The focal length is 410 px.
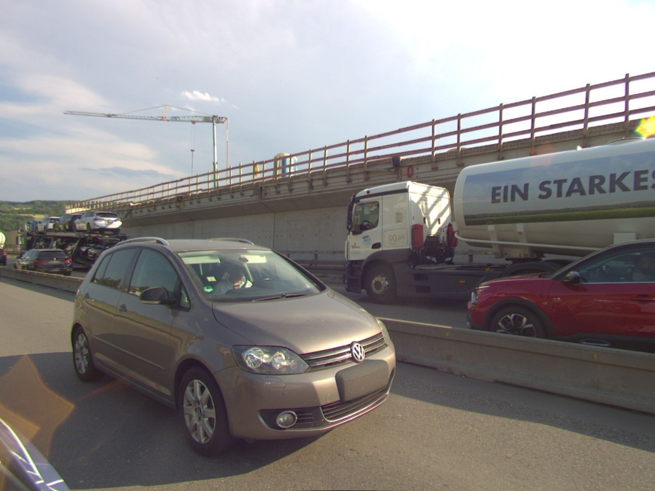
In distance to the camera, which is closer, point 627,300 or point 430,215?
point 627,300

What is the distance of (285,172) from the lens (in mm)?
27089

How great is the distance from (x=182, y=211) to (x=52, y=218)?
37.2 feet

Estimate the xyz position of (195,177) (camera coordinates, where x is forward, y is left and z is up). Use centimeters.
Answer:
(2970, 941, 472)

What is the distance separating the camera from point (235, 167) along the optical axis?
86.2ft

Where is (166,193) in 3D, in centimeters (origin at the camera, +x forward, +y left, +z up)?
(3251, 1253, 394)

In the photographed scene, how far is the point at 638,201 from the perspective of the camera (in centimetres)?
661

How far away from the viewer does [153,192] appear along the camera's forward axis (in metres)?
34.5

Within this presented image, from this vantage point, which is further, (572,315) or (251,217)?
(251,217)

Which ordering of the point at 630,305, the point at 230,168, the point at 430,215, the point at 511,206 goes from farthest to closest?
the point at 230,168
the point at 430,215
the point at 511,206
the point at 630,305

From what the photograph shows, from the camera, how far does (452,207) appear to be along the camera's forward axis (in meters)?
10.7

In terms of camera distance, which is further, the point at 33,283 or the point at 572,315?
the point at 33,283

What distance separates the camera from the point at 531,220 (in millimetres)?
7970

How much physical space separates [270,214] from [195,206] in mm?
7319

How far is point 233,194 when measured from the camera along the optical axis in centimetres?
2650

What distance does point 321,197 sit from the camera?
21.1m

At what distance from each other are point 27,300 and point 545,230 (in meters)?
14.5

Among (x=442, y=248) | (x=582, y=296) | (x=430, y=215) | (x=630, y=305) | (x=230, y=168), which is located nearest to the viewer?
(x=630, y=305)

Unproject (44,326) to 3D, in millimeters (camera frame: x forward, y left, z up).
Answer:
(8243, 5525, -1544)

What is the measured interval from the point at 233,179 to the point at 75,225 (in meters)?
11.5

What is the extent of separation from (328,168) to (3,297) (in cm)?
1370

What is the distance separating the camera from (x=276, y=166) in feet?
90.6

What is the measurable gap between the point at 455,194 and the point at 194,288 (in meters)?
8.04
